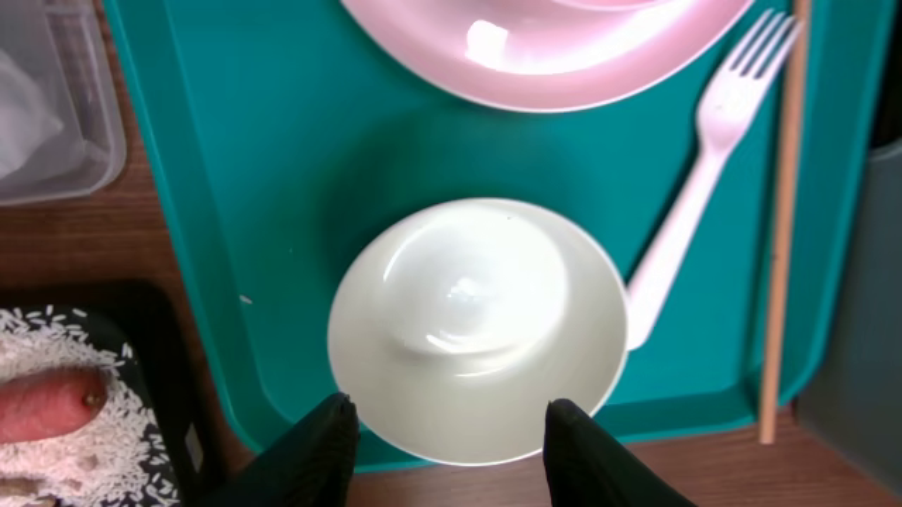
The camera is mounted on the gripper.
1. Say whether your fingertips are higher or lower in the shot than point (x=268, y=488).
Higher
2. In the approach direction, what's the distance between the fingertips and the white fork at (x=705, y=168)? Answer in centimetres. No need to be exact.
12 cm
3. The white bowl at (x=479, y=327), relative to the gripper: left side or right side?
Right
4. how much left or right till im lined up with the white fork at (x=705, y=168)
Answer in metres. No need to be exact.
Right: 0.11 m
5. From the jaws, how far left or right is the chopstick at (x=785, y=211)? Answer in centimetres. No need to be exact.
Right: 15 cm
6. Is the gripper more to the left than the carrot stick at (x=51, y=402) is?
Nope
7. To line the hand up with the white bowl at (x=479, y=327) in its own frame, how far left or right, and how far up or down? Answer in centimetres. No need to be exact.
Right: 1 cm / down: 5 cm
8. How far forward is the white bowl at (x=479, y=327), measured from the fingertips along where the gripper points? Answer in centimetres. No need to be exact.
11 cm
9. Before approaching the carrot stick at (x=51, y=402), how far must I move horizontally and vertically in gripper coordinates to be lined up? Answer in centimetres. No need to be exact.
Left: 17 cm / down: 7 cm
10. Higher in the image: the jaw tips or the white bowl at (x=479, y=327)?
The white bowl at (x=479, y=327)
